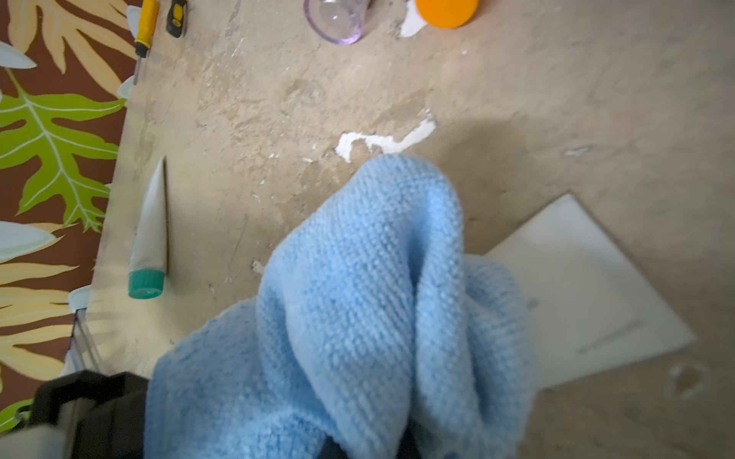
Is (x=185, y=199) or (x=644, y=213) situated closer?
(x=644, y=213)

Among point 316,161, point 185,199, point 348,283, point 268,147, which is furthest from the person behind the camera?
point 185,199

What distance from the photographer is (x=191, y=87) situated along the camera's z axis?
0.986 ft

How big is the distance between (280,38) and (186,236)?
19.8 cm

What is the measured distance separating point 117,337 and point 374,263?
18.26 inches

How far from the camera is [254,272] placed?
192 millimetres

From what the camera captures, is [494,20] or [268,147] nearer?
[494,20]

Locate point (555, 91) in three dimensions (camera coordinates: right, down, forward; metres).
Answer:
(0.072, -0.049, 0.098)

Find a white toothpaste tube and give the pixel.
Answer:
[576,297]

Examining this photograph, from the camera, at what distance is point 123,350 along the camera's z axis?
13.20 inches

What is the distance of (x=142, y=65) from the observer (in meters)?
0.437

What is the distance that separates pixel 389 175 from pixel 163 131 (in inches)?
15.48

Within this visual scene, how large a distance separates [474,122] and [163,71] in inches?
17.85

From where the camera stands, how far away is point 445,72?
4.90 inches

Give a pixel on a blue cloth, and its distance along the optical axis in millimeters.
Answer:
[358, 297], 69 millimeters

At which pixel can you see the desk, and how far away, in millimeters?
[517,99], 105 millimeters

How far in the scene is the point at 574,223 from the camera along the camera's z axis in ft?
0.298

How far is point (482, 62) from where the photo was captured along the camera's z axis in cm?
11.5

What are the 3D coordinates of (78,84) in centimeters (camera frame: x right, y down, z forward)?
(-49.8, -23.3, 44.4)

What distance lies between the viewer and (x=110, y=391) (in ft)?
0.389
